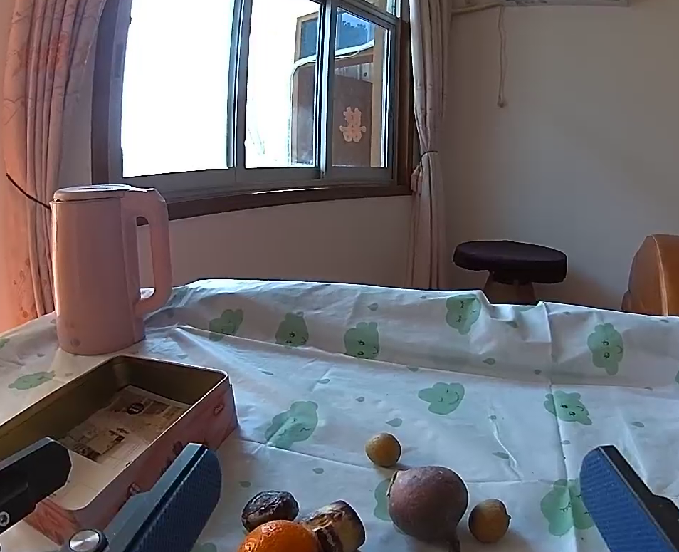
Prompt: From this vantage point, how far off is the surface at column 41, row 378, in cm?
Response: Roughly 44.7 cm.

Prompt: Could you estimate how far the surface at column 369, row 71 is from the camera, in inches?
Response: Roughly 90.3 in.

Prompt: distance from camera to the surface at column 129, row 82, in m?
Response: Roughly 1.242 m.

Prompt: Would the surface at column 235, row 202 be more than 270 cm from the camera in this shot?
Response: No.

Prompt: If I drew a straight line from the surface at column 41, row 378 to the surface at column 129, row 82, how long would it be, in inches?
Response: Roughly 45.4 in.

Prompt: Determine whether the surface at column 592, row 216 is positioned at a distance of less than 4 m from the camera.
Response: Yes.

